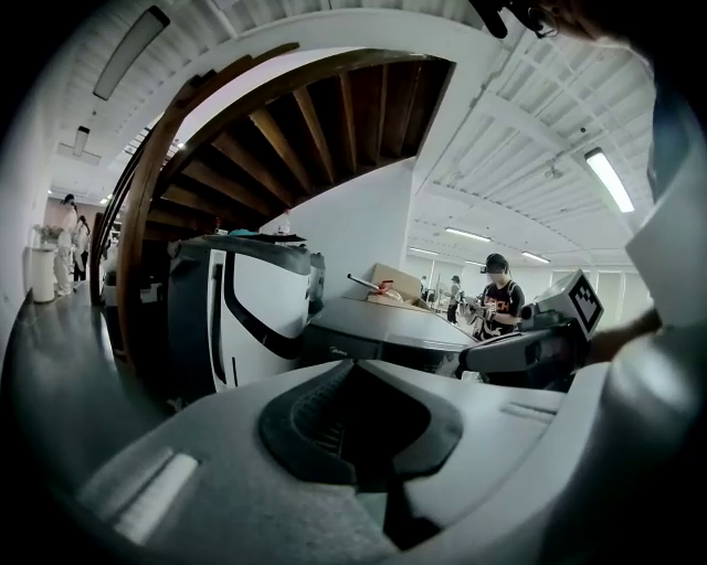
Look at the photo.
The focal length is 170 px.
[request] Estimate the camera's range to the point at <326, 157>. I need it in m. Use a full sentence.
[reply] Along the camera's viewing axis, the point at <326, 157> is 1.3 m out.
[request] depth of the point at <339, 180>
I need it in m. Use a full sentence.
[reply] The camera is separated from the point at <339, 180> by 1.8 m.
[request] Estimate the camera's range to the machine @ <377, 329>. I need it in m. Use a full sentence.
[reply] Measured from the camera, the machine @ <377, 329> is 0.5 m away.
